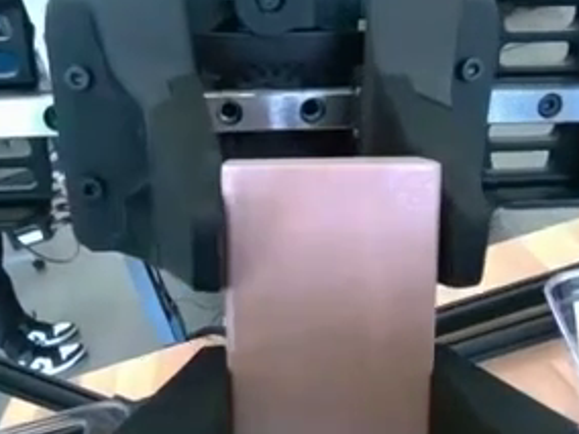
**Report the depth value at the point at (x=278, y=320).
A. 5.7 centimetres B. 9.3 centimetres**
B

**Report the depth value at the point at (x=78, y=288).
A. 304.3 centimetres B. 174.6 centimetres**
A

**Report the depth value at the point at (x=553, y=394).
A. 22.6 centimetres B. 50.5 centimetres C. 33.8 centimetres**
B

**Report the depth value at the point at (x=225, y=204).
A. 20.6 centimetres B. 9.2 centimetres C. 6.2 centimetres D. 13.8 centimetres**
B

